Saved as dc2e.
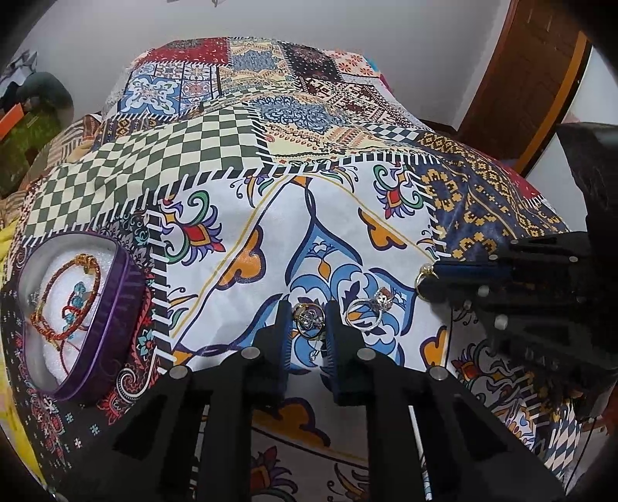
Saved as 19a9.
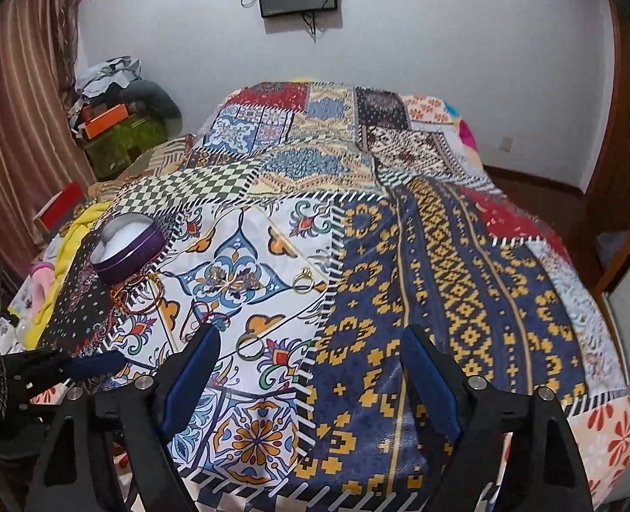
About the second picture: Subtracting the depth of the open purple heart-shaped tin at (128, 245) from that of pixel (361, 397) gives -13 cm.
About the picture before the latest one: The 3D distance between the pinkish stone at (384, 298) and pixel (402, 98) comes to 190 cm.
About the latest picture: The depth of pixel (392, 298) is 17 cm.
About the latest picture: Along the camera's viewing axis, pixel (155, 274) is 25 cm out.
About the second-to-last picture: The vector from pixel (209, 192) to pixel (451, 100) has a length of 230 cm.
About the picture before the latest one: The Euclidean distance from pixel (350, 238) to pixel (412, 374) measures 9 cm.
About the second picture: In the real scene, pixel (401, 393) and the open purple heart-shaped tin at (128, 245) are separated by 29 cm, point to point.
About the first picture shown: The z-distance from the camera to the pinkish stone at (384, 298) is 14 cm.
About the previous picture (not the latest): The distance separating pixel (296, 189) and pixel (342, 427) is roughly 13 cm.
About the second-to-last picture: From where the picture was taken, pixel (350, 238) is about 15 cm away.
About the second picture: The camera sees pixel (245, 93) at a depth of 70 cm.
